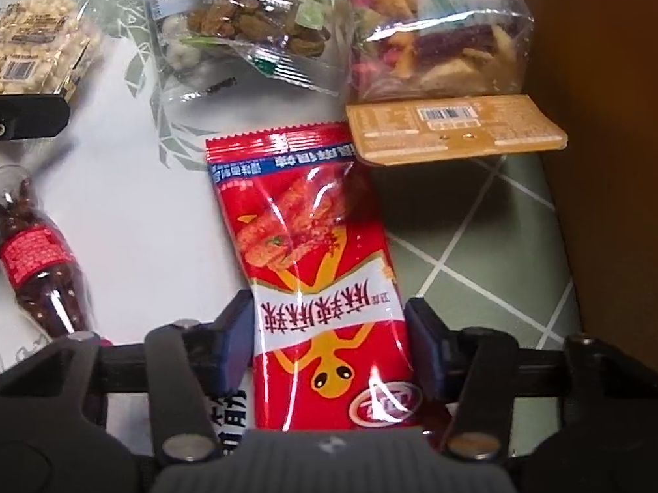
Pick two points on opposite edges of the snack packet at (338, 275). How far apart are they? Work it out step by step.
Actual span ≈ 4.1 cm
Endpoints: (253, 291), (391, 266)
Span in pixels = √((391 − 253)² + (291 − 266)²) = 140 px
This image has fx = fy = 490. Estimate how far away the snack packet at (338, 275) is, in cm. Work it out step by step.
Depth = focal length × actual span / span in pixels = 490 × 4.1 / 140 = 14.3 cm
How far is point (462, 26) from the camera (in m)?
0.16
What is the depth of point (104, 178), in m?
0.20
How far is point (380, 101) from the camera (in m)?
0.17
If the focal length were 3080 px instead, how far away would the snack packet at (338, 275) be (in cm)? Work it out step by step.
Depth = focal length × actual span / span in pixels = 3080 × 4.1 / 140 = 90.2 cm
